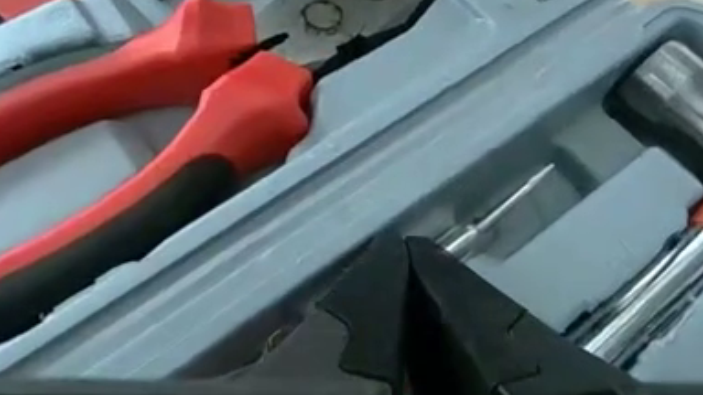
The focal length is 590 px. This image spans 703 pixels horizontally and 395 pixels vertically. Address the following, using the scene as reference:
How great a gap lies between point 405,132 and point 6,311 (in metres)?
0.078

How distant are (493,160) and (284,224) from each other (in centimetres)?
4.3

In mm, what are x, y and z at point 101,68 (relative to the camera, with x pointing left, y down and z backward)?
(53, -27, -123)

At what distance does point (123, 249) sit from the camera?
10.6cm

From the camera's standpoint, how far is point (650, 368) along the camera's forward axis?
10.3 centimetres

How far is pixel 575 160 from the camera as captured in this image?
0.125m

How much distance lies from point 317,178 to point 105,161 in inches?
1.76

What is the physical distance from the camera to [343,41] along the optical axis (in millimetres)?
131

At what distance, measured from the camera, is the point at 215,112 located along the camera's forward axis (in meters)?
0.117

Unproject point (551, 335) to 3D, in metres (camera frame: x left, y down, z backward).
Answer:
(-0.023, 0.016, -0.069)

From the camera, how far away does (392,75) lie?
0.410ft

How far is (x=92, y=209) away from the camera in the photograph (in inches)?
4.29

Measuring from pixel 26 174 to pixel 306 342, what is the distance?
0.083 m

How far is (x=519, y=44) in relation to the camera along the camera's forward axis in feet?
0.409

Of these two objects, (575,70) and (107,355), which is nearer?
(107,355)
